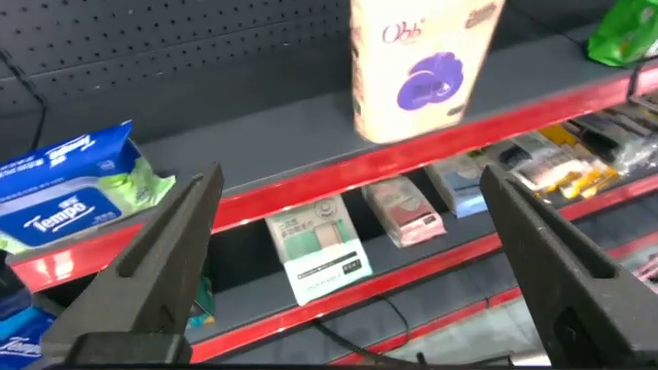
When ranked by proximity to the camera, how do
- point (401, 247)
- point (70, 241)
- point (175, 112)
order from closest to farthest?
point (70, 241)
point (175, 112)
point (401, 247)

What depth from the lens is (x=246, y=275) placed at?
2.589ft

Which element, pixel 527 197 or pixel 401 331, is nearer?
pixel 527 197

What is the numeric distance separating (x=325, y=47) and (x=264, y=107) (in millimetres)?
192

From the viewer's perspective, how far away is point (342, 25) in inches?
24.42

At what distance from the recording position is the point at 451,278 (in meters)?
1.12

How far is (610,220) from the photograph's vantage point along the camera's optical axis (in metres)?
1.21

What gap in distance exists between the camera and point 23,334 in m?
0.62

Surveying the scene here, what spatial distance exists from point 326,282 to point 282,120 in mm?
376

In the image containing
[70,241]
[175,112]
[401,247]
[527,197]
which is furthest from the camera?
[401,247]

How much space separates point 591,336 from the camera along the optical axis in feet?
0.24

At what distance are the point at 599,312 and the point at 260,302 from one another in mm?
746

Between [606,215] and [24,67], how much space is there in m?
1.68

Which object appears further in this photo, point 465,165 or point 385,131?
point 465,165

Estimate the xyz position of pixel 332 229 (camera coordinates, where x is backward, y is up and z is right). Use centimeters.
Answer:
(-74.4, -9.1, 0.9)

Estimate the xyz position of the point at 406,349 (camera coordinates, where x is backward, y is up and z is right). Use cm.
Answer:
(-106.6, -51.7, 25.0)

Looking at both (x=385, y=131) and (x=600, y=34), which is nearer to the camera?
(x=385, y=131)

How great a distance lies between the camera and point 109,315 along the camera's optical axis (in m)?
0.07

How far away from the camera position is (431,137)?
43.5 cm

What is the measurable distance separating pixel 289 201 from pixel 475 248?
0.57m

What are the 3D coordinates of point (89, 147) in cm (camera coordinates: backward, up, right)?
(-32.6, 4.0, -23.4)

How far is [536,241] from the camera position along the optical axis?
9.4 cm

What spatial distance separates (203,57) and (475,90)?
45.1 centimetres
